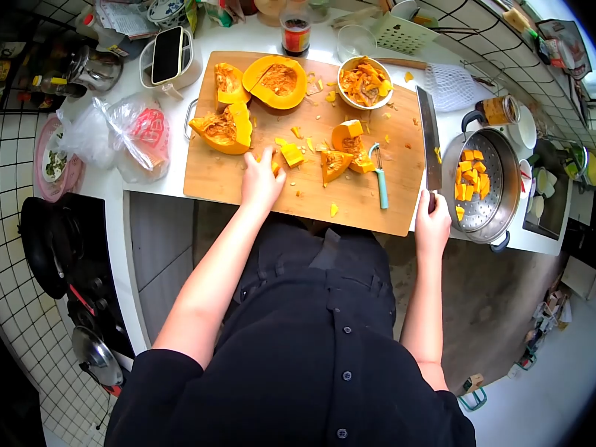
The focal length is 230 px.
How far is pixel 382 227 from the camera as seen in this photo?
20.52 inches

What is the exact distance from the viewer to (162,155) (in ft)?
1.473

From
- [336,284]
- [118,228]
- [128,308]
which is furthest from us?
[128,308]

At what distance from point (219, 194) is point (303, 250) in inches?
9.54

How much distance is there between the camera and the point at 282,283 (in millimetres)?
335

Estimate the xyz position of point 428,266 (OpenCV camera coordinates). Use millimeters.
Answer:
(219, 72, 336)

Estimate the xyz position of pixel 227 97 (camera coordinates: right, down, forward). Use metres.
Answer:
(-0.132, -0.242, 0.378)

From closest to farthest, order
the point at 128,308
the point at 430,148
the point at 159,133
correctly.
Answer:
1. the point at 430,148
2. the point at 159,133
3. the point at 128,308

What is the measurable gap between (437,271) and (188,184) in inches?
21.53

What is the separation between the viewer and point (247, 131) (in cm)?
41.3

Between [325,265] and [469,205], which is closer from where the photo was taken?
[325,265]

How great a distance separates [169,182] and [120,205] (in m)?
0.176

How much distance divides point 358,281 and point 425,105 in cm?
35.2

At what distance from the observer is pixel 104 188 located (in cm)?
48.6

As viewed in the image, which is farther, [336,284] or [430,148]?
[430,148]

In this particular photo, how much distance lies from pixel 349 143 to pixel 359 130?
38 millimetres

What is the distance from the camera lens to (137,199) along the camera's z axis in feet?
2.044

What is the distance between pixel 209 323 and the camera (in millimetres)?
293

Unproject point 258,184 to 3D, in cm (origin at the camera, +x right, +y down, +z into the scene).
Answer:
(-7.0, -7.0, 40.5)

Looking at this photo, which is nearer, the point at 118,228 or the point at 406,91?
the point at 406,91

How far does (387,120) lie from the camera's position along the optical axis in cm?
46.1

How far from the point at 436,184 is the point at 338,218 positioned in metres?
0.233

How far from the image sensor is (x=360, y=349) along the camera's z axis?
0.188m
